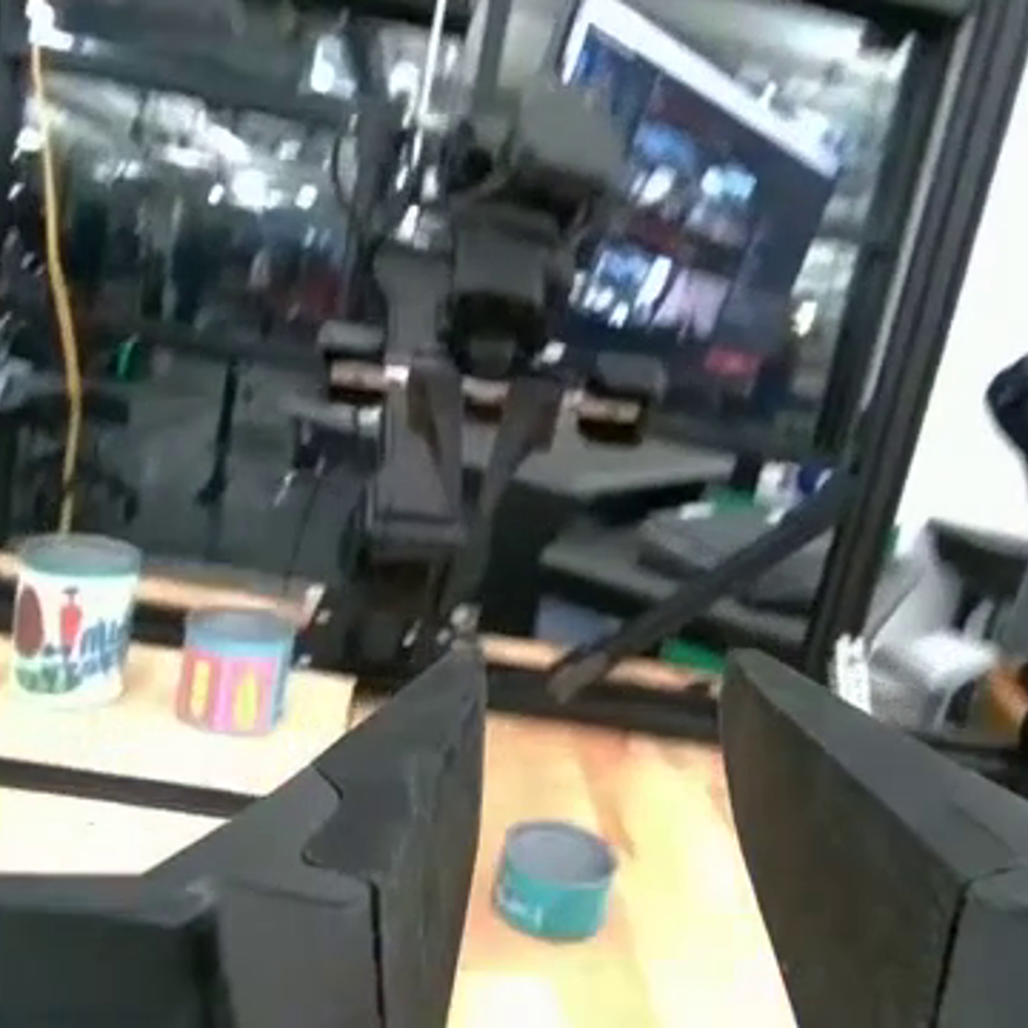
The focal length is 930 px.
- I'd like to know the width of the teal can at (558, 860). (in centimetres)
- Just about 5.9 cm.
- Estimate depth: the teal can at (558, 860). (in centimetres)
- 50.4 cm.
